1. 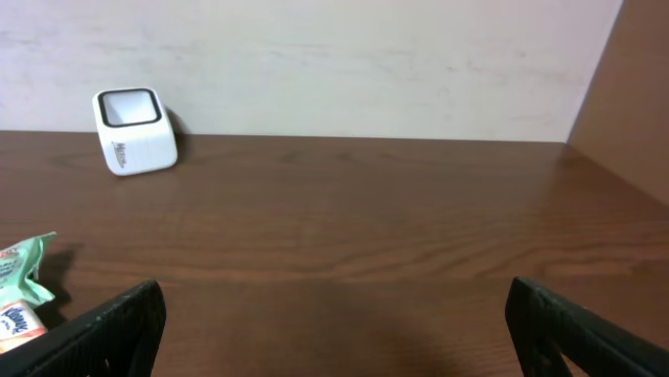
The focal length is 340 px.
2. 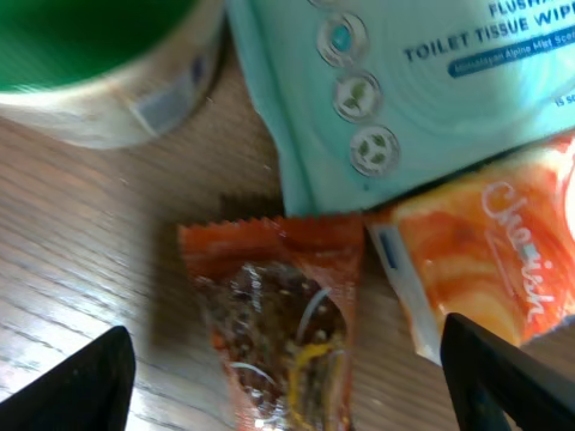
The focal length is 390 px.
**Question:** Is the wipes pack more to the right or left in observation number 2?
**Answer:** right

